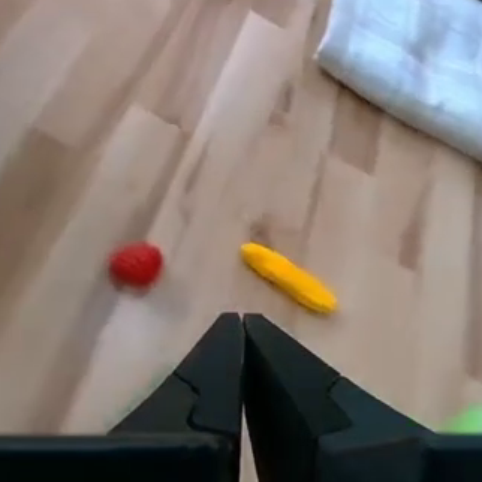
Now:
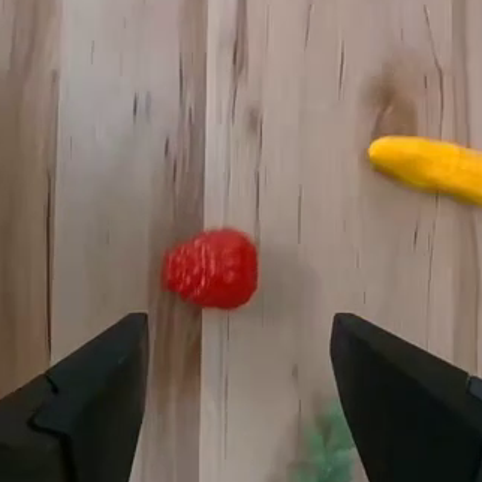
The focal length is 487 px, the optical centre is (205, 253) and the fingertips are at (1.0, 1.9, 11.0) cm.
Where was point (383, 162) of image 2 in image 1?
[248, 255]
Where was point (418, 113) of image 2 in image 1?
[275, 244]
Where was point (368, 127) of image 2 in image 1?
[246, 240]
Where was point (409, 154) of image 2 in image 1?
[262, 255]
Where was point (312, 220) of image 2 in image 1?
[201, 267]
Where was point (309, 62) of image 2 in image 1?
[222, 201]
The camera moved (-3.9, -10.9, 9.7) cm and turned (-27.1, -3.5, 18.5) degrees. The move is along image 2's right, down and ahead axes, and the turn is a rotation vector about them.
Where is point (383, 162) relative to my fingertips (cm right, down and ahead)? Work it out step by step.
Same point in image 1: (248, 255)
Lens distortion: small
Corrected for the turn = (248, 255) rotated by (27.1, 3.5, -18.5) degrees = (243, -12)
Disparity in y = -12 − 162 = -174 px
Pixels from centre = -12 − 253 = -265 px
Depth = (focal length × move down − pixels from centre × move ahead) ÷ disparity = (487 × (-10.9) − (-265) × 9.7) ÷ (-174) = (-5308.3 − (-2570.5)) ÷ (-174) = -2737.8 ÷ (-174) = 15.7 cm
Right of the camera = (x − centre x) × depth ÷ focal length = (383 − 205) × 15.7 ÷ 487 = 5.7 cm
Down from the camera = (y − centre y) × depth ÷ focal length = (162 − 253) × 15.7 ÷ 487 = -2.9 cm
Offset = (right, down, depth) − fingertips = (5.7, -2.9, 15.7) − (1.0, 1.9, 11.0) = (4.7, -4.8, 4.7) cm
Between the fingers? no
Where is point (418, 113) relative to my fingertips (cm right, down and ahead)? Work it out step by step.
Same point in image 1: (275, 244)
Lens distortion: small
Corrected for the turn = (275, 244) rotated by (27.1, 3.5, -18.5) degrees = (269, -37)
Disparity in y = -37 − 113 = -150 px
Pixels from centre = -37 − 253 = -290 px
Depth = (focal length × move down − pixels from centre × move ahead) ÷ disparity = (487 × (-10.9) − (-290) × 9.7) ÷ (-150) = (-5308.3 − (-2813)) ÷ (-150) = -2495.3 ÷ (-150) = 16.6 cm
Right of the camera = (x − centre x) × depth ÷ focal length = (418 − 205) × 16.6 ÷ 487 = 7.3 cm
Down from the camera = (y − centre y) × depth ÷ focal length = (113 − 253) × 16.6 ÷ 487 = -4.8 cm
Offset = (right, down, depth) − fingertips = (7.3, -4.8, 16.6) − (1.0, 1.9, 11.0) = (6.3, -6.7, 5.6) cm
Between the fingers? no
